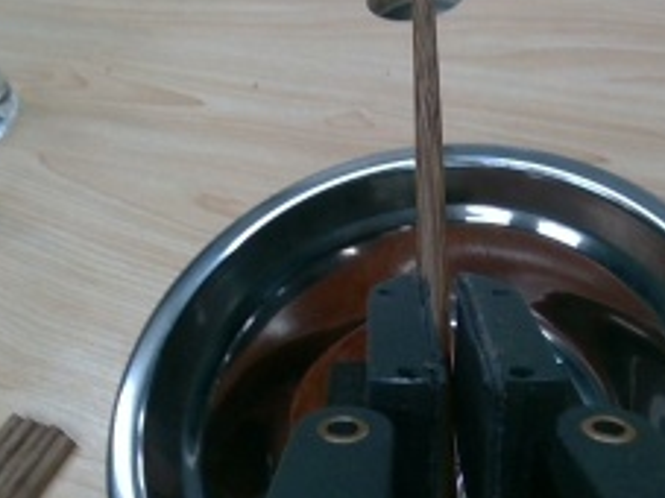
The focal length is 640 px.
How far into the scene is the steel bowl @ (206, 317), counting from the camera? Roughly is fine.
It's about 0.16 m away.
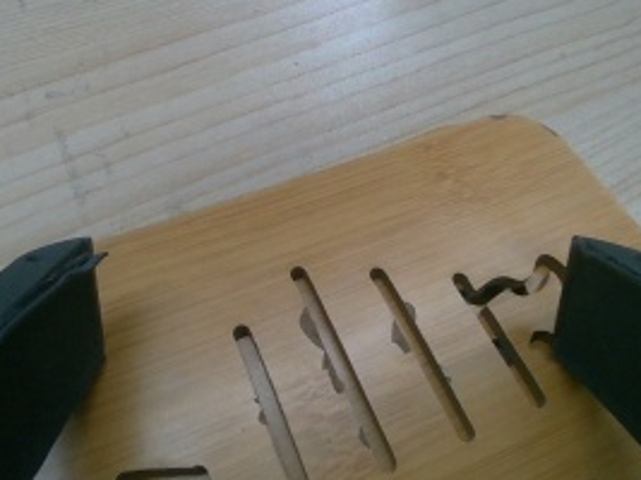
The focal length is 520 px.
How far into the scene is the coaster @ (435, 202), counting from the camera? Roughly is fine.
It's about 0.12 m away.
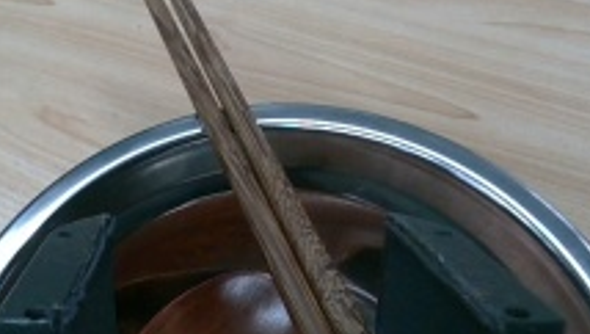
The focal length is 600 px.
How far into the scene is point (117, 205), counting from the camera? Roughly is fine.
It's about 0.14 m away.
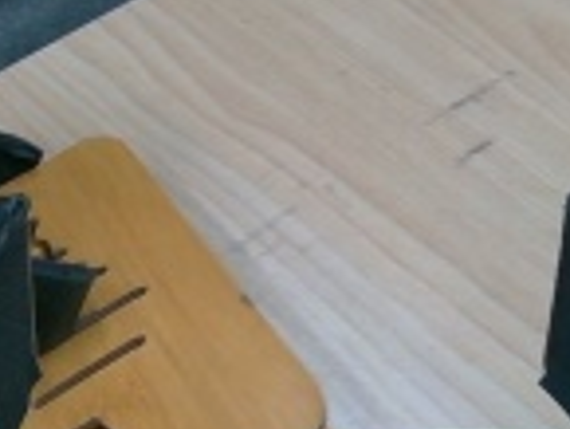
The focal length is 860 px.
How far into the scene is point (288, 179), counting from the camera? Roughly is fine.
It's about 0.29 m away.
